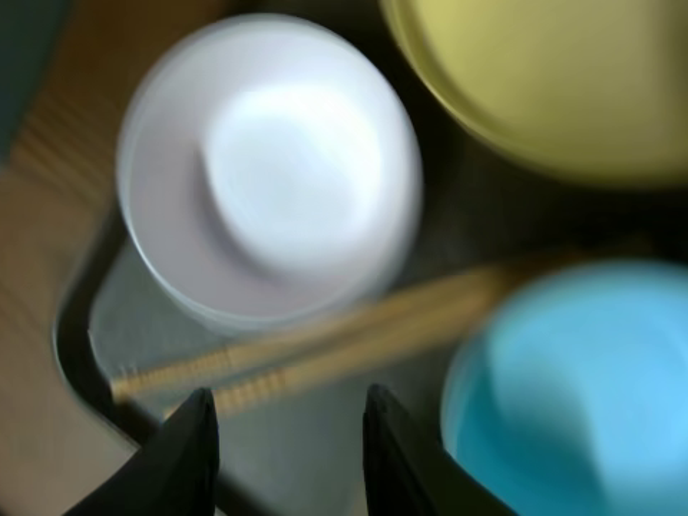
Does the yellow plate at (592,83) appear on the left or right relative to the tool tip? Right.
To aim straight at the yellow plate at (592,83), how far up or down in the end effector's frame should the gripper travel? Up: 57 mm.
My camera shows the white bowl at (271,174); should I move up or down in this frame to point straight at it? Up.
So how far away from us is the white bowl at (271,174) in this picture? 219 mm.
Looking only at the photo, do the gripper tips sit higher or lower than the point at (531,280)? Lower.
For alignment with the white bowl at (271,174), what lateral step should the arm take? Left: 5 mm.
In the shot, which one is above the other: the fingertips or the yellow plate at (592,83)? The yellow plate at (592,83).
